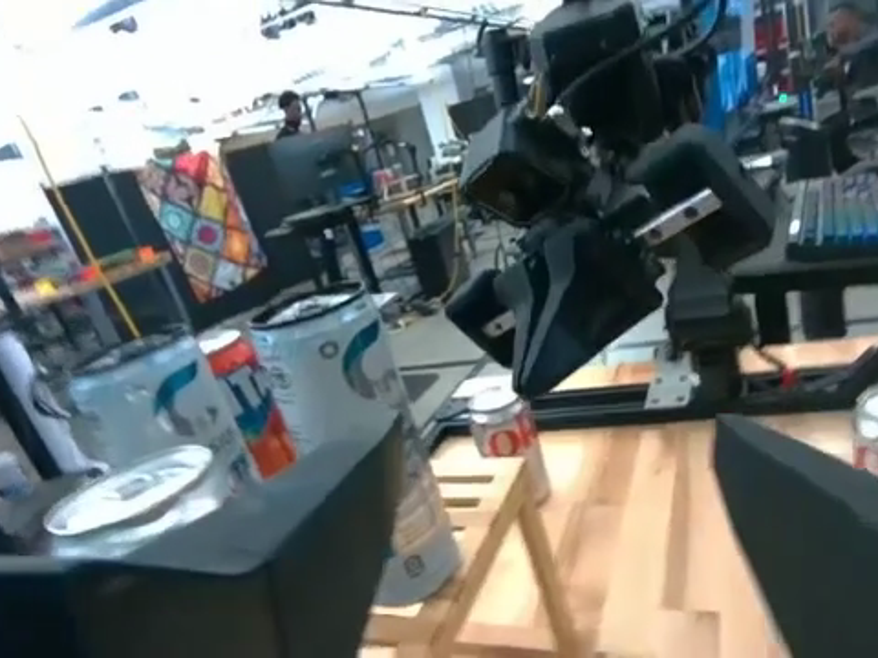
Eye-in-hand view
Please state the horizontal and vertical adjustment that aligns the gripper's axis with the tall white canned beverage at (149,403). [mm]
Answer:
Left 171 millimetres / down 63 millimetres
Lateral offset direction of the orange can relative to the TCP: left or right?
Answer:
Left
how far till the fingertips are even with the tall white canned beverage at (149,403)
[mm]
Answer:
Approximately 140 millimetres
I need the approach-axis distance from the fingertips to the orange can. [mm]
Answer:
Approximately 267 millimetres
